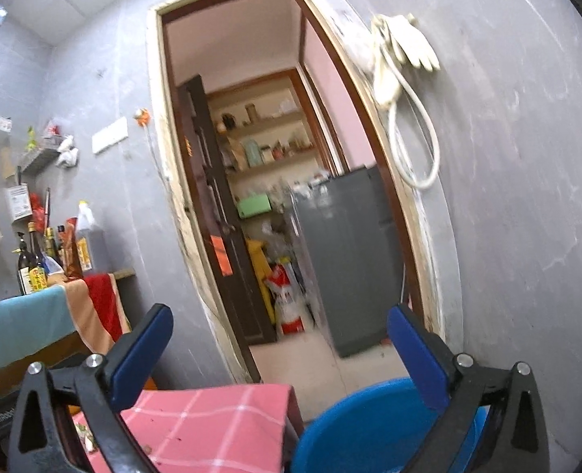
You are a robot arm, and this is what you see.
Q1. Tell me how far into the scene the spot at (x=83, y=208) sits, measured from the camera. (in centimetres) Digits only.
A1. 57.7

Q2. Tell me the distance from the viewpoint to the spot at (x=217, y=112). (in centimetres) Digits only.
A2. 201.8

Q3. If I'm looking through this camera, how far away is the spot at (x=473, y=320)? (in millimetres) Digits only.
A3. 664

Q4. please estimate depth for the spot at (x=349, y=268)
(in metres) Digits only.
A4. 1.116

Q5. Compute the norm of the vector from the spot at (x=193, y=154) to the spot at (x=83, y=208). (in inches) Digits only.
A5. 42.0

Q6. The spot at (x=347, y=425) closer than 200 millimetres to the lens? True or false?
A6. False

